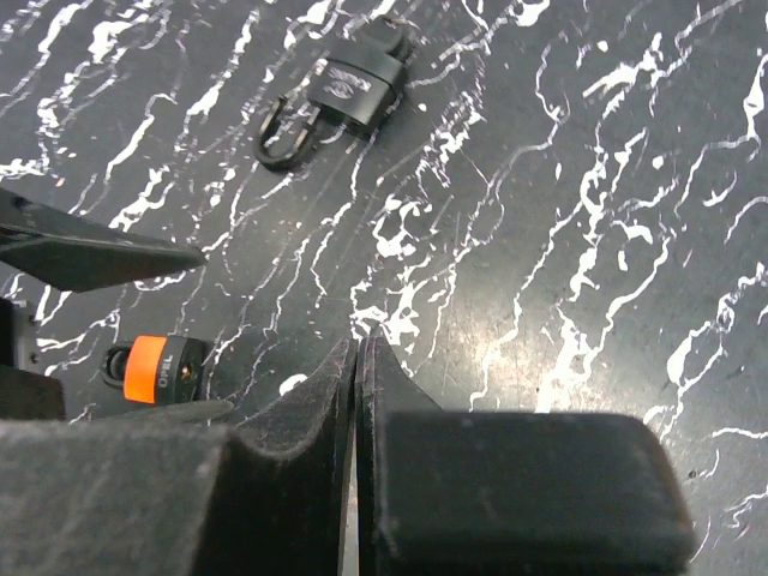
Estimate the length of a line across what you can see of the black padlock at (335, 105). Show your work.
Physical size ~ 13.2 cm
Edge pixels: (269, 168), (408, 37)
Apparent size = sqrt((408 - 269)**2 + (168 - 37)**2) = 191 px
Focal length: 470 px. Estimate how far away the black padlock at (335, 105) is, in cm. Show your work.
Distance = focal length * physical size / apparent size = 470 * 13.2 / 191 = 32.5 cm
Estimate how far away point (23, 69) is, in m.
0.405
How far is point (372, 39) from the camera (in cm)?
31.8
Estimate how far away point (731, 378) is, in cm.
25.6
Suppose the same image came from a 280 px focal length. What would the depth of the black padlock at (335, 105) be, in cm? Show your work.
Distance = focal length * physical size / apparent size = 280 * 13.2 / 191 = 19.4 cm
